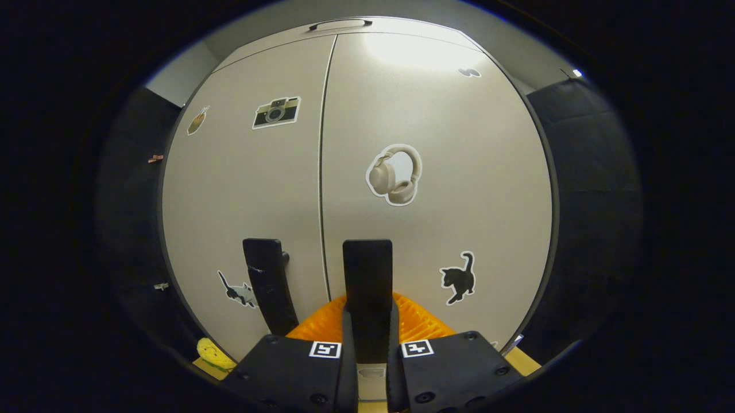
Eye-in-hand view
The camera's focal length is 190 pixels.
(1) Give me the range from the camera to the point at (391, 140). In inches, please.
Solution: 5.5
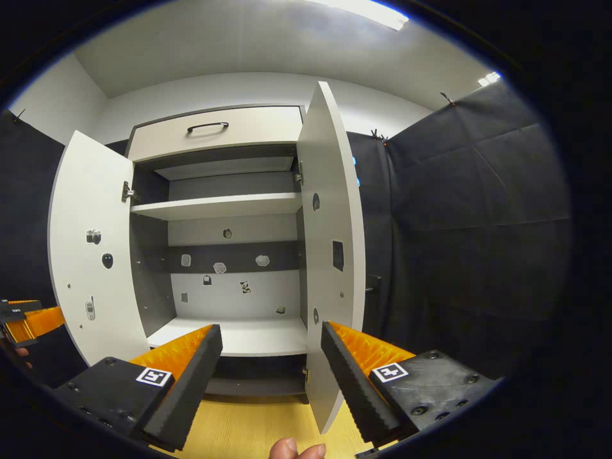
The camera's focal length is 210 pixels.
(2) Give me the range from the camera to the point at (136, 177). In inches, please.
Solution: 15.6
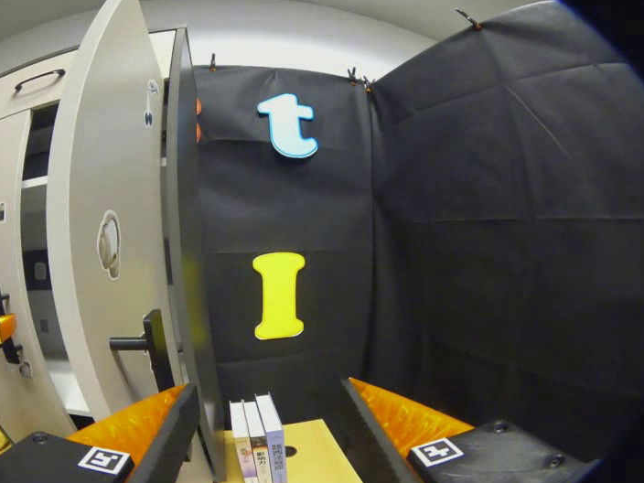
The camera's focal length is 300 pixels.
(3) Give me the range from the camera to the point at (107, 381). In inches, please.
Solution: 4.8
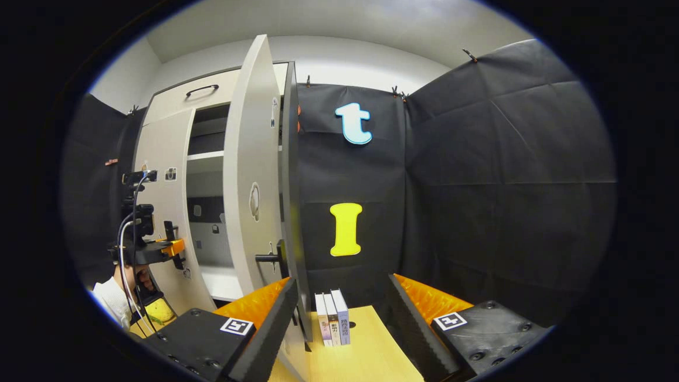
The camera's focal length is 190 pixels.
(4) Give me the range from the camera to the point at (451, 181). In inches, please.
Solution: 27.4
